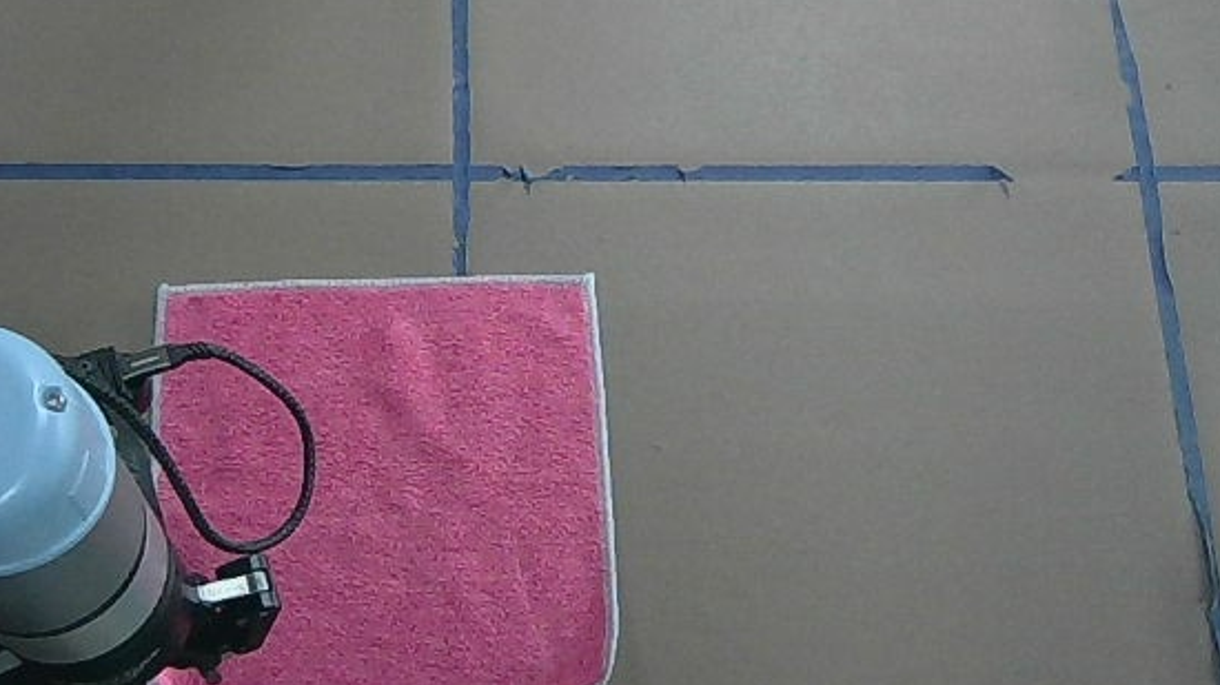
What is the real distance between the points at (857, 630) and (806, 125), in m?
0.30
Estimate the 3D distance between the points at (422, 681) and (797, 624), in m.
0.20
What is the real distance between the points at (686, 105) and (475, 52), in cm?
13.0
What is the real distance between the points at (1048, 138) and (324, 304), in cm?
43.2
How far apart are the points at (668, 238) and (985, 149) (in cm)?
19.5
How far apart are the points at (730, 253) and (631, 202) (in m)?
0.07
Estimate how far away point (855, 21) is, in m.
0.94
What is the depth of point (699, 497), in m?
0.83
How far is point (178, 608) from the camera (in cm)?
62.9
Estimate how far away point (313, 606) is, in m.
0.80
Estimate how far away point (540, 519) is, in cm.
82.3
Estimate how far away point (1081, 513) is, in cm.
82.8
